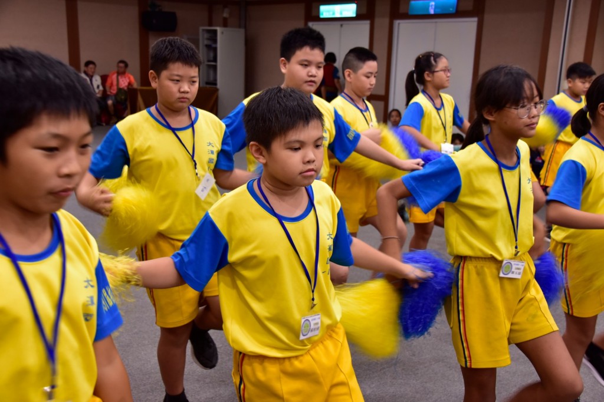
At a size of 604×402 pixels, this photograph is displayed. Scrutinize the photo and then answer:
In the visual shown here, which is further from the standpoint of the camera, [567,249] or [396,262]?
[567,249]

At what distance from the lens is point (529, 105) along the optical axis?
1.88 metres

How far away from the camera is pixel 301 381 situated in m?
1.53

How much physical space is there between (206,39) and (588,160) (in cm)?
1183

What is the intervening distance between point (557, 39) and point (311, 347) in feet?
25.7

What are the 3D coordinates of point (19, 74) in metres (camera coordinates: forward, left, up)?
(0.94, 0.46, 0.21)

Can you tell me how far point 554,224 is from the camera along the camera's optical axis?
2.16 m

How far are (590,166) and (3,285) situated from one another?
77.9 inches

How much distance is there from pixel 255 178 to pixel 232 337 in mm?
437

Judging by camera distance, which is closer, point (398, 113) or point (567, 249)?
point (567, 249)

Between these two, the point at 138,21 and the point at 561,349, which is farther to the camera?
the point at 138,21

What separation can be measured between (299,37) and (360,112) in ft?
2.49

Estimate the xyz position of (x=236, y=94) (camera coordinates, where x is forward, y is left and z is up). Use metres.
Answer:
(13.25, 1.50, 2.47)

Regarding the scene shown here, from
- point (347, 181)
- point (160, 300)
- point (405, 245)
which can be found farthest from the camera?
point (405, 245)

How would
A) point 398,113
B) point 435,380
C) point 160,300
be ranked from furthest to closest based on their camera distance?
point 398,113 → point 435,380 → point 160,300

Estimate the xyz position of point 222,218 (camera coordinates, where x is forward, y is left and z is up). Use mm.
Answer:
(1512, 209, -47)

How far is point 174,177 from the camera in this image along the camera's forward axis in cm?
218

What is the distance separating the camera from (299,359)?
60.1 inches

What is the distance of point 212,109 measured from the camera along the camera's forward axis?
12477mm

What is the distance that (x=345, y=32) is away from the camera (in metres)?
11.3

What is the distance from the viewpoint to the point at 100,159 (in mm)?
2197

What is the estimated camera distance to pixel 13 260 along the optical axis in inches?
39.1

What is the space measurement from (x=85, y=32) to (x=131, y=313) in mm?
10578
